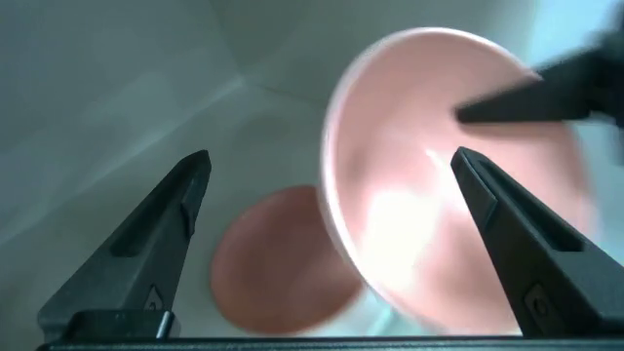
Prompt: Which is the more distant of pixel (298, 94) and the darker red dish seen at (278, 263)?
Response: pixel (298, 94)

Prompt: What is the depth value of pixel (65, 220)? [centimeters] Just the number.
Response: 43.8

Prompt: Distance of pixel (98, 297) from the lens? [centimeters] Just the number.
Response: 6.6

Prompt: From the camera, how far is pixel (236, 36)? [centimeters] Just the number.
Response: 56.7

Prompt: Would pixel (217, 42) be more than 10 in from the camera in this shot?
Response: yep

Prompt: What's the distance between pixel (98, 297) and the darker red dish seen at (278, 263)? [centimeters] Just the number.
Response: 25.4

